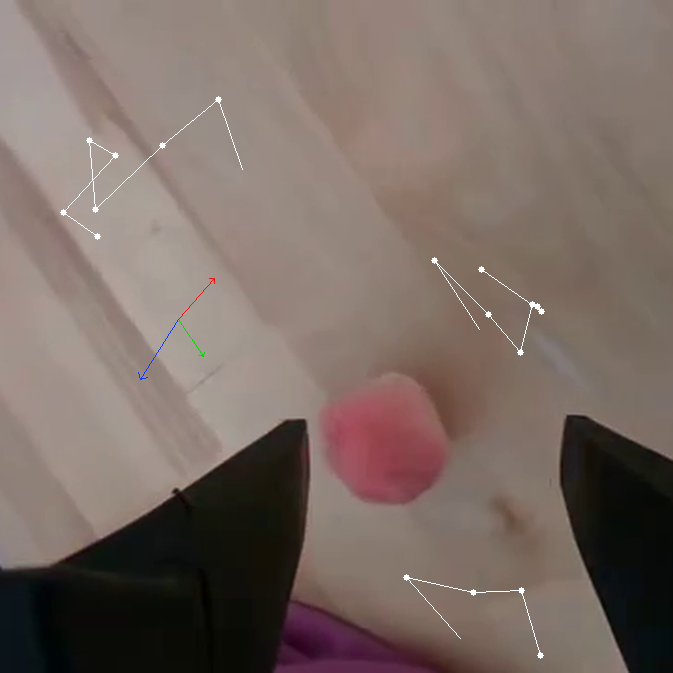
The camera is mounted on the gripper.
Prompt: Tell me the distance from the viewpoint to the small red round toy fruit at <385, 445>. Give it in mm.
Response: Approximately 128 mm.

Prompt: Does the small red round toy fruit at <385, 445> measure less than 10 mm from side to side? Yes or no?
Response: No.

